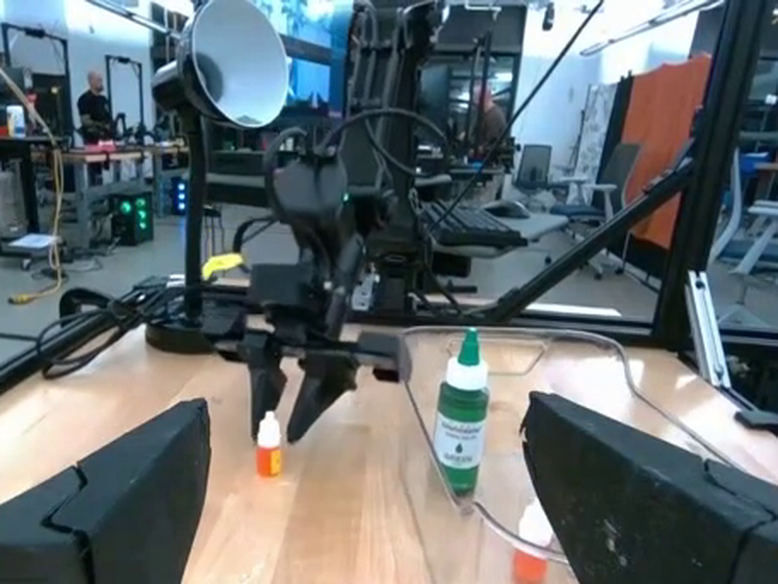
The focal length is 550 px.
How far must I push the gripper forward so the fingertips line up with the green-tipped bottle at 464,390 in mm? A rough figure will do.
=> 248 millimetres
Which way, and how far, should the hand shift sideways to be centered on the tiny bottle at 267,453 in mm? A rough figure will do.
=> 46 millimetres to the left
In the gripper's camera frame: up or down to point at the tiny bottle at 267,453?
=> down
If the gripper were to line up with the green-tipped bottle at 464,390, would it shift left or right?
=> right
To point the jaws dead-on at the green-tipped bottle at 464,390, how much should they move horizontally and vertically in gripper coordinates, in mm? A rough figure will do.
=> 96 millimetres to the right, then 126 millimetres down
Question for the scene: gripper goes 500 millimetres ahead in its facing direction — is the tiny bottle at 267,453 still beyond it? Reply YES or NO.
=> NO
